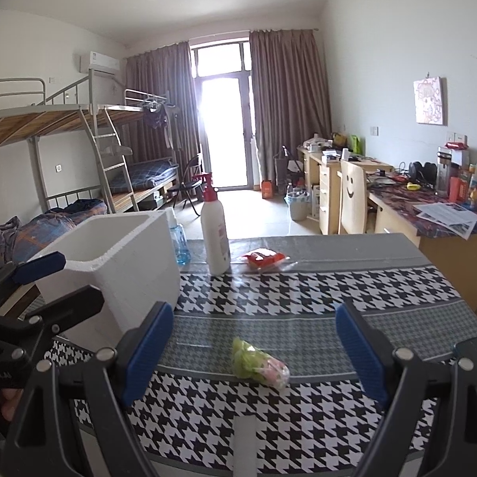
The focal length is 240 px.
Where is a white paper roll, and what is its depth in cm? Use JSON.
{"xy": [246, 448], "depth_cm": 16.8}
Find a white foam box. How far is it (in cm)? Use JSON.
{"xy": [116, 263], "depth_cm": 22.9}
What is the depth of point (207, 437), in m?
0.184
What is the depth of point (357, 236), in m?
0.567
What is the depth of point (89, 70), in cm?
132.1
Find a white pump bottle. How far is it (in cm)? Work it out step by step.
Pixel: (214, 233)
Opposite edges: (205, 173), (221, 275)
Apparent size = √((221 − 205)² + (275 − 173)²) = 103 px
Actual size ≈ 19.4 cm
Distance from the camera = focal length × actual size ÷ apparent size = 240 × 19.4 ÷ 103 = 45.2 cm
